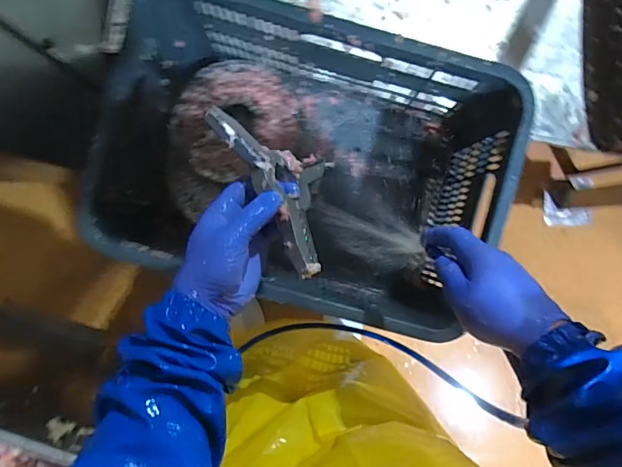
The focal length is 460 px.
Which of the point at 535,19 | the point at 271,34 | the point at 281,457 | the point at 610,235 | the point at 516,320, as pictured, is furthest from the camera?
the point at 610,235

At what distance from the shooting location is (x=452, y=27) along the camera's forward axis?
1028 millimetres

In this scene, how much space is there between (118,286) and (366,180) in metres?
0.86

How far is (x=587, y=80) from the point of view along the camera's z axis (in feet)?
3.36

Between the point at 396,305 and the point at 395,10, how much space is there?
0.66m

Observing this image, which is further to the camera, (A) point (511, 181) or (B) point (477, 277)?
(A) point (511, 181)

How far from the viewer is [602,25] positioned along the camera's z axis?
1.04m

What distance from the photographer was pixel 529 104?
57.4cm

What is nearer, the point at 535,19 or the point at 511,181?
the point at 511,181

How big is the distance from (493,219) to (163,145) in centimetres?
50.6

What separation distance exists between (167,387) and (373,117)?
59.9 cm

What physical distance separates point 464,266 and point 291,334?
2.092ft

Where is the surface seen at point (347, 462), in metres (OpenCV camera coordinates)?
(0.030, 0.187, 0.368)

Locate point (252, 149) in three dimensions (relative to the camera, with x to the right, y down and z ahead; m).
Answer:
(-0.054, -0.077, 0.425)

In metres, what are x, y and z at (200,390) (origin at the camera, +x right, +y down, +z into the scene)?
(-0.090, 0.128, 0.370)

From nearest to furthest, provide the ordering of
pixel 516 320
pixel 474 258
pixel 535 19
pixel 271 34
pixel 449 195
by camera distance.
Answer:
pixel 516 320 → pixel 474 258 → pixel 271 34 → pixel 449 195 → pixel 535 19

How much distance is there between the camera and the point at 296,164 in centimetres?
47.0

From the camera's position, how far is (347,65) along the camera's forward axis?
0.67 m

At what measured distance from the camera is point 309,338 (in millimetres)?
1037

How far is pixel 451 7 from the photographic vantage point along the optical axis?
3.389 feet

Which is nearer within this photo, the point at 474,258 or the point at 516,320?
the point at 516,320

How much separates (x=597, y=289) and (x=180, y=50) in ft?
4.11

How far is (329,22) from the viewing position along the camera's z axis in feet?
1.89
